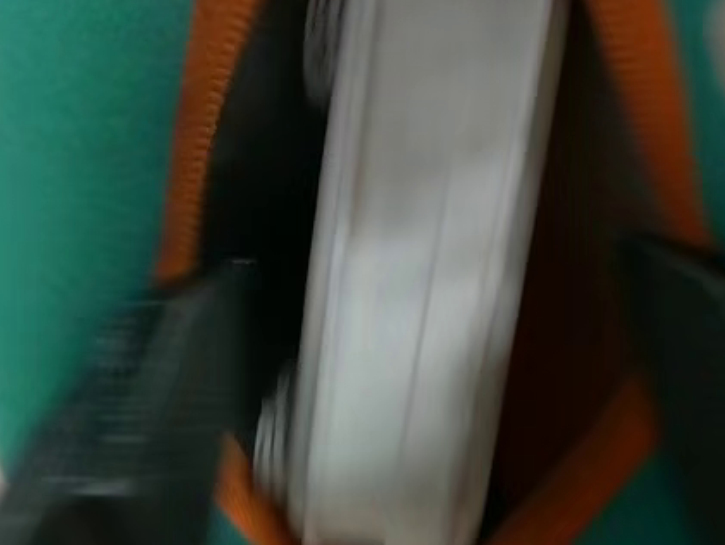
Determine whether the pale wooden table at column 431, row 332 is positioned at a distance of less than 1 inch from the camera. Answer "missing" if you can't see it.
missing

Tell me the distance between the camera and the spot at column 472, row 147. (in inches)
3.3

